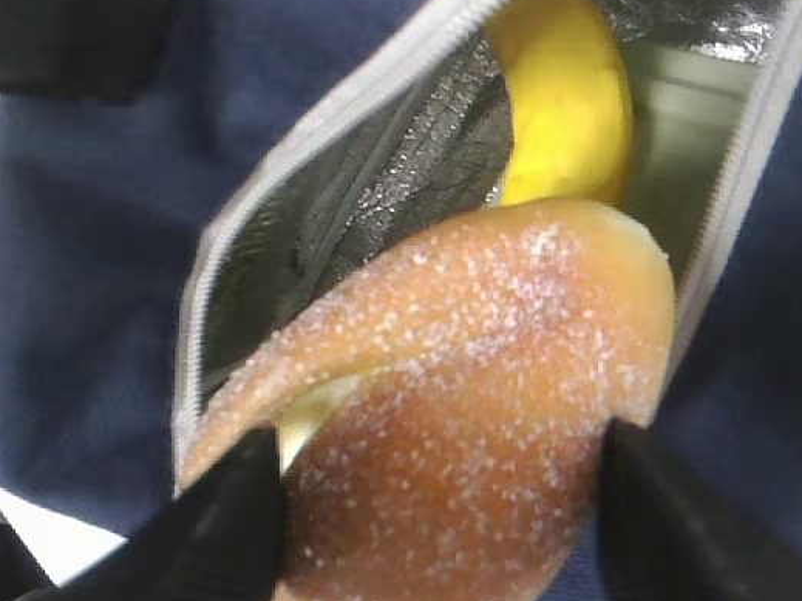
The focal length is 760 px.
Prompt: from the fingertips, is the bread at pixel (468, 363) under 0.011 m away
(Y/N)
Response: N

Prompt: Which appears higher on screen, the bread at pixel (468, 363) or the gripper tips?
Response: the bread at pixel (468, 363)

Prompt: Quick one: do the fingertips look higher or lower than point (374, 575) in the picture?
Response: higher

